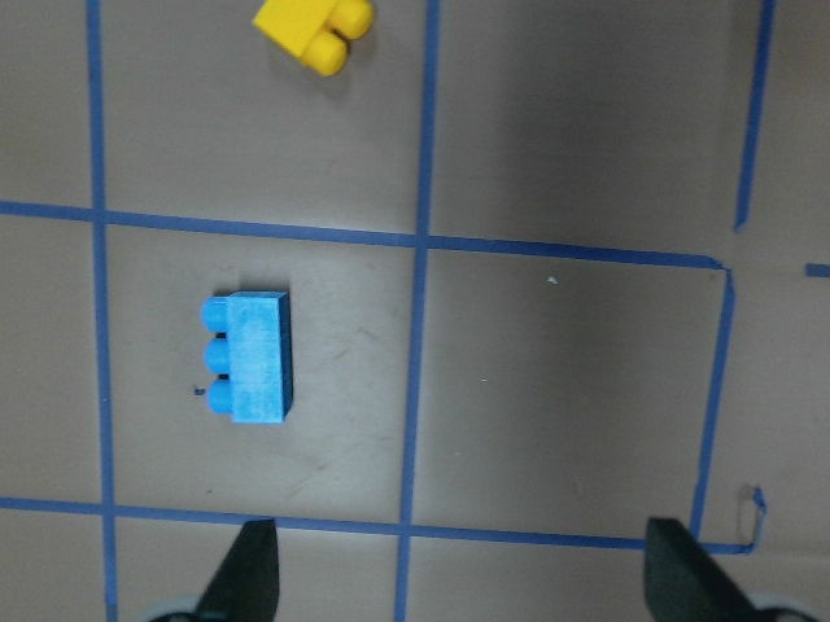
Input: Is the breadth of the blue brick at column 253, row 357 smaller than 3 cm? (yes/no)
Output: no
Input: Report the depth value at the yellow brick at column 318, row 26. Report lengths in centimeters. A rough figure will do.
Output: 40 cm
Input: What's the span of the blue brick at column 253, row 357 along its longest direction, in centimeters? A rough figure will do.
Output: 10 cm
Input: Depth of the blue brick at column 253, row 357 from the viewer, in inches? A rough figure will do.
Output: 17 in
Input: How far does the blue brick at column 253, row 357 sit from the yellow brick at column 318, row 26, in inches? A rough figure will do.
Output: 9 in
